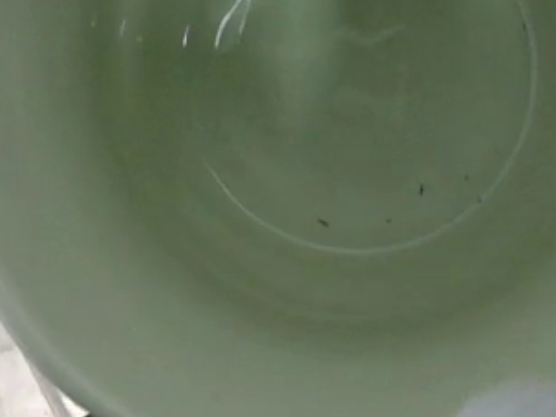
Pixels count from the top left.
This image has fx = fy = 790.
<question>Which is at a greater distance from the camera, point (280, 8) or point (66, 284)?</question>
<answer>point (280, 8)</answer>
<question>How far away does point (553, 375) sit from the point where this was shot, in inches?</question>
<answer>roughly 3.3 inches</answer>
<question>Is point (132, 260) less than 2 inches from the camera? (Y/N)</question>
<answer>N</answer>
